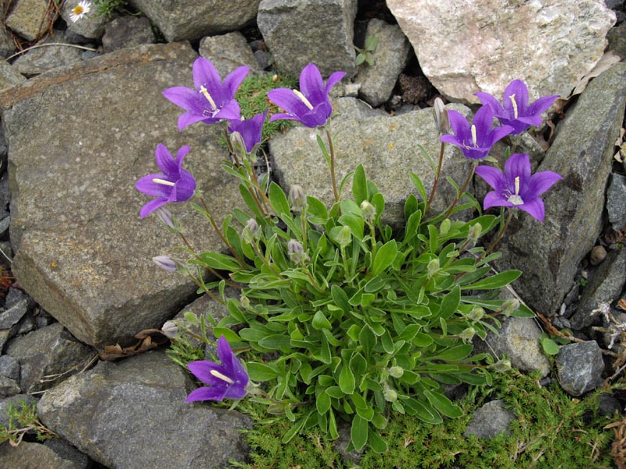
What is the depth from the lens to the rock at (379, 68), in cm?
63.5
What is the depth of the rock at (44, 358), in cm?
50.8
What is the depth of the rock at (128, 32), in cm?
65.8
